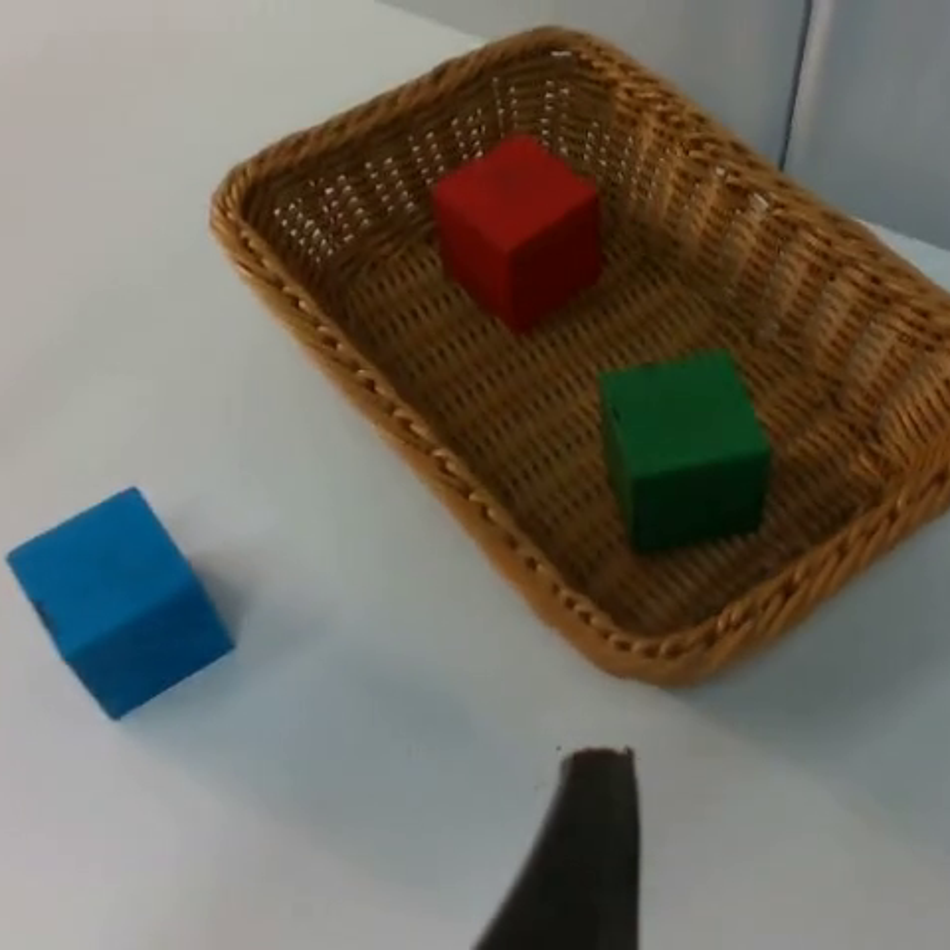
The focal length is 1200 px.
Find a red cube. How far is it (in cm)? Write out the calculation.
Position in the image: (517, 216)
Edge pixels: (473, 161), (569, 297)
Size in the image = √((569 - 473)² + (297 - 161)²) = 166 px
Actual size ≈ 6.8 cm
Depth = focal length × actual size / size in the image = 1200 × 6.8 / 166 = 49.2 cm
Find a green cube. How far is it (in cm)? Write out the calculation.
Position in the image: (685, 436)
Edge pixels: (668, 363), (707, 539)
Size in the image = √((707 - 668)² + (539 - 363)²) = 180 px
Actual size ≈ 6.6 cm
Depth = focal length × actual size / size in the image = 1200 × 6.6 / 180 = 44.0 cm
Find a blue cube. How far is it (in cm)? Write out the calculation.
Position in the image: (125, 612)
Edge pixels: (72, 520), (169, 685)
Size in the image = √((169 - 72)² + (685 - 520)²) = 191 px
Actual size ≈ 6.7 cm
Depth = focal length × actual size / size in the image = 1200 × 6.7 / 191 = 42.1 cm
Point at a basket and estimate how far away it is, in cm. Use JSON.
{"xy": [895, 400], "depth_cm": 46.5}
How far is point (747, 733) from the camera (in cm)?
42.0
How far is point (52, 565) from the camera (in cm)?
40.7
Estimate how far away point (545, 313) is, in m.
0.513
